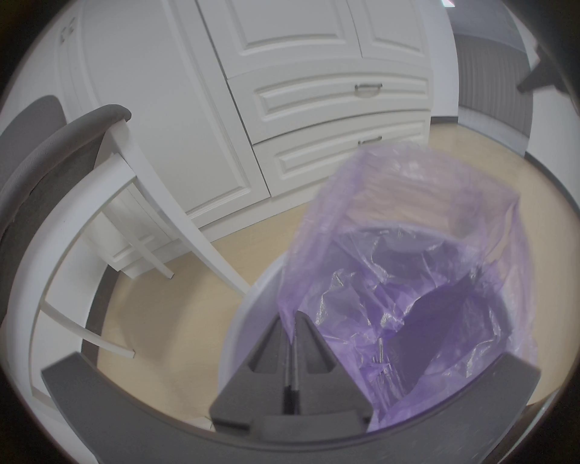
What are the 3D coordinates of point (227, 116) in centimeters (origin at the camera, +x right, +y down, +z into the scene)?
(-15.8, -29.4, 32.3)

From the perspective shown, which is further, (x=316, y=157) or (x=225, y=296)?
(x=316, y=157)

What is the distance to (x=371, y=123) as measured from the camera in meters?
0.43

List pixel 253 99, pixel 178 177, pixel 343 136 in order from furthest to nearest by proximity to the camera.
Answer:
pixel 343 136 > pixel 178 177 > pixel 253 99

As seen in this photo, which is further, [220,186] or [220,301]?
[220,186]

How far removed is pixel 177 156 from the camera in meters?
0.34

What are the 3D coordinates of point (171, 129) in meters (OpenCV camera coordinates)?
(-0.301, -0.263, 0.292)

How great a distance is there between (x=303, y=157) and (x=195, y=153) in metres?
0.32

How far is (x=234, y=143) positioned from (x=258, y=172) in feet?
0.36

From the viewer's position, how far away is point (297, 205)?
23.01 inches

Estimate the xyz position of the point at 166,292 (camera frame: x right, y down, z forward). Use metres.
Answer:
(-0.440, 0.212, 0.450)

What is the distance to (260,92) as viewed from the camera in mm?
305

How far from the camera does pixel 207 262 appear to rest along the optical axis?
0.26m

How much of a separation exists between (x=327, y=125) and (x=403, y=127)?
0.36 m

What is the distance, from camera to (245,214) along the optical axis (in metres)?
0.54

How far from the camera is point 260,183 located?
0.48m

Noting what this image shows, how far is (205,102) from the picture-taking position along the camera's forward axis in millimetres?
282

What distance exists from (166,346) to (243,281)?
325 millimetres

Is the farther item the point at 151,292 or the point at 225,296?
the point at 151,292

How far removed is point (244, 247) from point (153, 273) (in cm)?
46.4

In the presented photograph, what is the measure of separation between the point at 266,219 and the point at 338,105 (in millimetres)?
452

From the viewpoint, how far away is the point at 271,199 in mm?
532

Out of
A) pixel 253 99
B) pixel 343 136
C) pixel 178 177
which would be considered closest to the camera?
pixel 253 99
